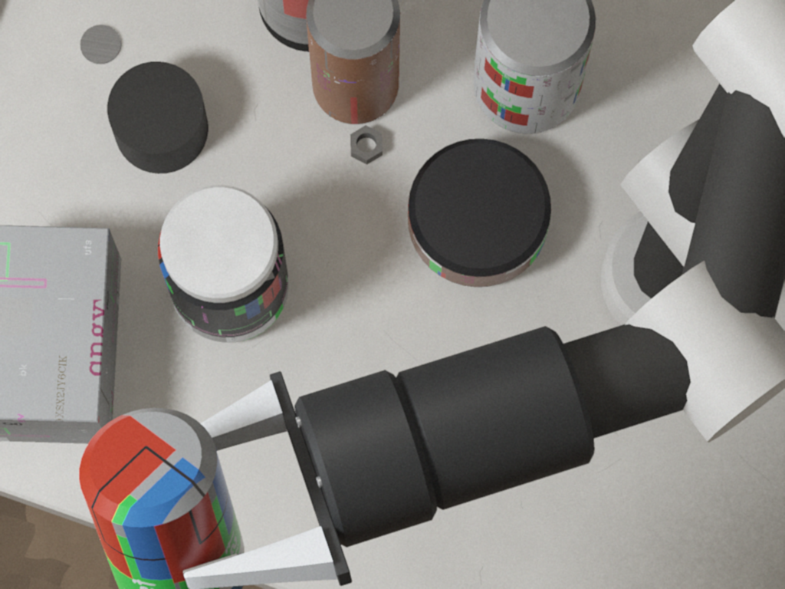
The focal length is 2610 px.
**I'm trying to figure out if the jar at [158, 498] or the point at [228, 27] is closer to the camera. Which?**
The jar at [158, 498]

**distance camera the can at [478, 212]**
1.54 m

**how far is the point at [494, 185] from the point at [445, 139] in real life**
0.06 m

**Camera distance of the point at [79, 247]?**
1.50 m

**I'd like the distance from the camera to the nut at [366, 134].**
1.58 m

